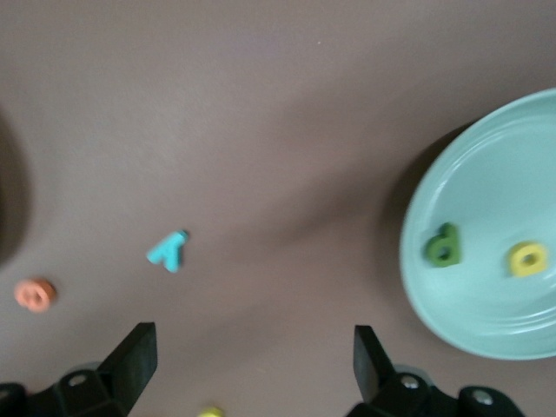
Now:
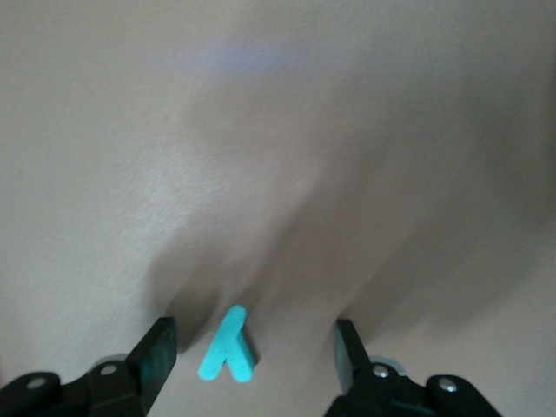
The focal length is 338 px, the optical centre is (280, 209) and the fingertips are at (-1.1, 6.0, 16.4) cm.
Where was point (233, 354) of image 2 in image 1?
[170, 256]
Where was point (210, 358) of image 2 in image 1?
[157, 252]
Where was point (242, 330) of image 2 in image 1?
[179, 248]
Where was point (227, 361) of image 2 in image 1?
[165, 258]
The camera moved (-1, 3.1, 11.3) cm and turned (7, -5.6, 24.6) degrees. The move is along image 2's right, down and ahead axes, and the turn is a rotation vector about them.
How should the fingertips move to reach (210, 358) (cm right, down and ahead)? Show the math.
In image 1: (157, 252)
Lens distortion: small
Without the rotation = (157, 252) rotated by (-7, 5.6, -24.6) degrees = (227, 333)
Parallax in y = 333 - 358 = -25 px
Pixels from centre = 333 - 209 = 124 px
Depth = (focal length · move down - pixels from centre · move ahead) / parallax = (338 · 3.1 - 124 · 11.3) / (-25) = (1047.8 - 1401.2) / (-25) = -353.4 / (-25) = 14.1 cm
Right of the camera = (x - centre x) · depth / focal length = (210 - 280) · 14.1 / 338 = -2.9 cm
Down from the camera = (y - centre y) · depth / focal length = (358 - 209) · 14.1 / 338 = 6.2 cm
Offset = (right, down, depth) - fingertips = (-2.9, 6.2, 14.1) - (-1.1, 6.0, 16.4) = (-1.8, 0.2, -2.3) cm
Would the fingertips close on that exact spot? yes
